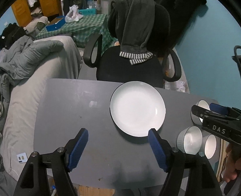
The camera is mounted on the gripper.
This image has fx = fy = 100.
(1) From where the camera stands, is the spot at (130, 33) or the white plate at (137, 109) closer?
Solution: The white plate at (137, 109) is the nearer one.
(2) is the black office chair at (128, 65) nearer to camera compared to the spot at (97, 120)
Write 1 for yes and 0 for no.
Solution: 0
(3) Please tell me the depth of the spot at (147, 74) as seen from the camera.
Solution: I'd estimate 66 cm.
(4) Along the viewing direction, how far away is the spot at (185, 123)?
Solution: 33 cm, roughly.
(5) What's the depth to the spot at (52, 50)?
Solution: Around 60 cm.
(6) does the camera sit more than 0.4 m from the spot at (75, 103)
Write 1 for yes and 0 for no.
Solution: 0
